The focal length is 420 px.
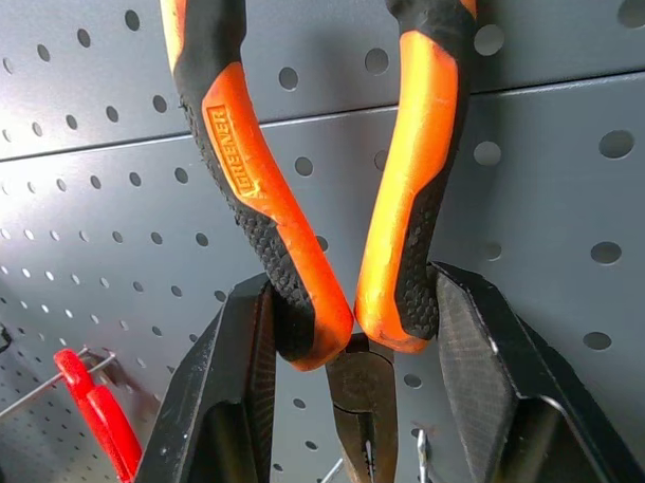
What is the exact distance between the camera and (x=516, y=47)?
90 millimetres

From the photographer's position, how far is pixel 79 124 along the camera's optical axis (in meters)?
0.159

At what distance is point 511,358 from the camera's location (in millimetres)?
66

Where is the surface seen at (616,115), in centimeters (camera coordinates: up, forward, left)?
(2.6, 8.7, -6.1)

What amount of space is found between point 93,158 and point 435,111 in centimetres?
14.3

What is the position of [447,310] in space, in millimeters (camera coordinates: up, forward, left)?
(-15, 90, -27)

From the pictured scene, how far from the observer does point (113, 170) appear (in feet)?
0.527

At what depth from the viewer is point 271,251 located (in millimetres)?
79

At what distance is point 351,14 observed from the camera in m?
0.100

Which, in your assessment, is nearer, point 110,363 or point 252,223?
point 252,223

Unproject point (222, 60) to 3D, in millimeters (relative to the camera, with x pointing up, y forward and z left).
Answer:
(31, 72, 17)

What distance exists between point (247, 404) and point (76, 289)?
0.618ft

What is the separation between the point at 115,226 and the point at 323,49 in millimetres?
118

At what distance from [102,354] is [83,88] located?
0.482 ft

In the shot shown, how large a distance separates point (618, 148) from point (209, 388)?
9.6 centimetres

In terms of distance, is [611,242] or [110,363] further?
[110,363]

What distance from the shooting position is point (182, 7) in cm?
7.0

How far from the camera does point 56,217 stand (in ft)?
0.630

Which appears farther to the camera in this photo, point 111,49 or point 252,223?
point 111,49

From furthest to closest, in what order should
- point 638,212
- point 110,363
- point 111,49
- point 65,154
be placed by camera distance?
point 110,363
point 65,154
point 111,49
point 638,212

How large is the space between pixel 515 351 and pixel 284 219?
1.77 inches

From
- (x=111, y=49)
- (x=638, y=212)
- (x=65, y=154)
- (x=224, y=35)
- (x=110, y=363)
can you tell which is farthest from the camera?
(x=110, y=363)

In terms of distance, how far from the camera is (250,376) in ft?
0.213
